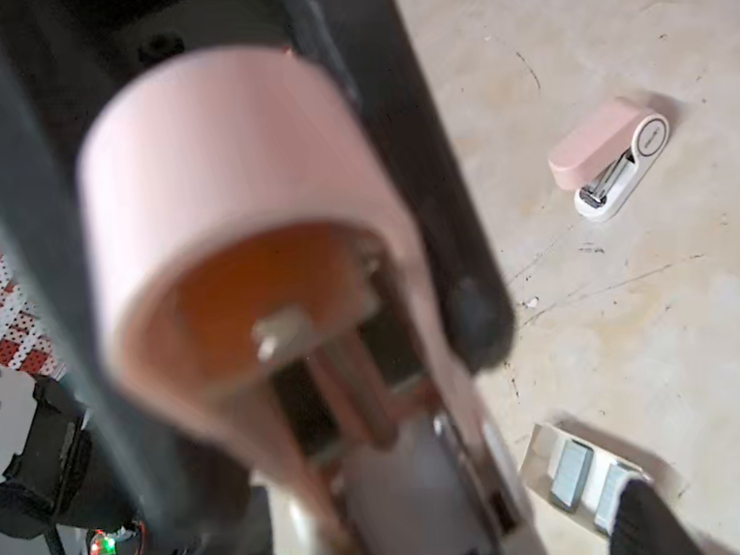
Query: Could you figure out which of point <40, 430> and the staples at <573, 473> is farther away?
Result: point <40, 430>
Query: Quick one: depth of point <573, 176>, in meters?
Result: 0.331 meters
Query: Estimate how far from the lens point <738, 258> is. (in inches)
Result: 11.6 inches
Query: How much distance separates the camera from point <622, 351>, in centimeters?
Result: 32.5 centimeters
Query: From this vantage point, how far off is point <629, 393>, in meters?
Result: 0.317 meters
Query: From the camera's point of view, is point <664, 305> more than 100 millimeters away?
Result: yes
